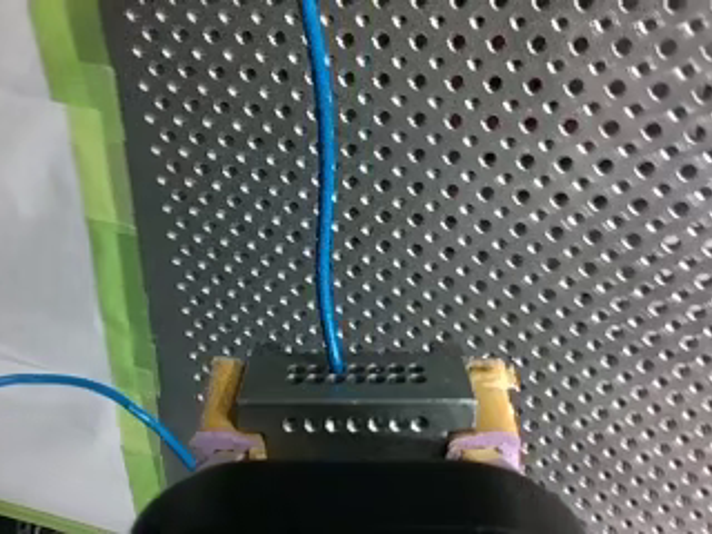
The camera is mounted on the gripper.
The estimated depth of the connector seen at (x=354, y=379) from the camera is 116 mm.
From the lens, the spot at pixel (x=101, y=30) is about 407 mm away.
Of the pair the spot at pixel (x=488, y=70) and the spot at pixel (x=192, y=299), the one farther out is the spot at pixel (x=192, y=299).
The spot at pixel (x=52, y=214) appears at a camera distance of 491 mm.
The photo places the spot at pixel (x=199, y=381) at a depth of 522 mm.
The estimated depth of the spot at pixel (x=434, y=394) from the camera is 112 mm.
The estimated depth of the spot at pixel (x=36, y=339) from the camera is 564 mm.
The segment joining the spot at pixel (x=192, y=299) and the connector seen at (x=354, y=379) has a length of 388 mm.
